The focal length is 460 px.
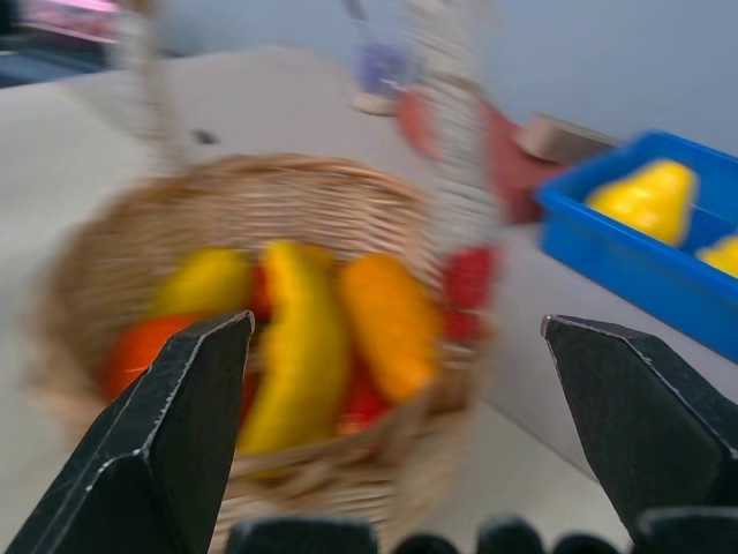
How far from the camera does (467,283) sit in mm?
126

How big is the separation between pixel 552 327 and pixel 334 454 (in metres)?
0.073

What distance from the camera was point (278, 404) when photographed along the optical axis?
0.605 feet

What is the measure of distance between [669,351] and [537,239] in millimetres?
365

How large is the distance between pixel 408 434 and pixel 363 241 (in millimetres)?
169

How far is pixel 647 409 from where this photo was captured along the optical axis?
0.069 m

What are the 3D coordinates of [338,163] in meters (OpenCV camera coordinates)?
(-0.016, -0.068, 0.273)

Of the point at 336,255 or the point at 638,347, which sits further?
the point at 336,255

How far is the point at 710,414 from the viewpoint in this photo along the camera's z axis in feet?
0.198

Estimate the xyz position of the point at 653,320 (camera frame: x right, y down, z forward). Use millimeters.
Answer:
(218, 33, 342)

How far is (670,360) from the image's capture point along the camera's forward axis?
71 mm

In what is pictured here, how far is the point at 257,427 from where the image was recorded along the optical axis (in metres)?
0.182

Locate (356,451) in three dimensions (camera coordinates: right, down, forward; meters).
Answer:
(-0.002, 0.052, 0.135)

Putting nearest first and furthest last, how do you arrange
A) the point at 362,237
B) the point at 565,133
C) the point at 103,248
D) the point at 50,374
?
1. the point at 50,374
2. the point at 103,248
3. the point at 362,237
4. the point at 565,133

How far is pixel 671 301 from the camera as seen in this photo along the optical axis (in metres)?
0.327

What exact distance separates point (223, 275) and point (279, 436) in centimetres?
11.1

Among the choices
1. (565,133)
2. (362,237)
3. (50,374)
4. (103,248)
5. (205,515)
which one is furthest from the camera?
(565,133)

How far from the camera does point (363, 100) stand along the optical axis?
0.614m

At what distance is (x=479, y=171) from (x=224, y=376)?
7.8cm

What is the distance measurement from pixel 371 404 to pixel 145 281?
136mm

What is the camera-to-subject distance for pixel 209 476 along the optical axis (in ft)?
0.234

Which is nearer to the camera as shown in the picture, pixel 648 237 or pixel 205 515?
pixel 205 515

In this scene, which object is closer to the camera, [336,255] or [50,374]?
[50,374]
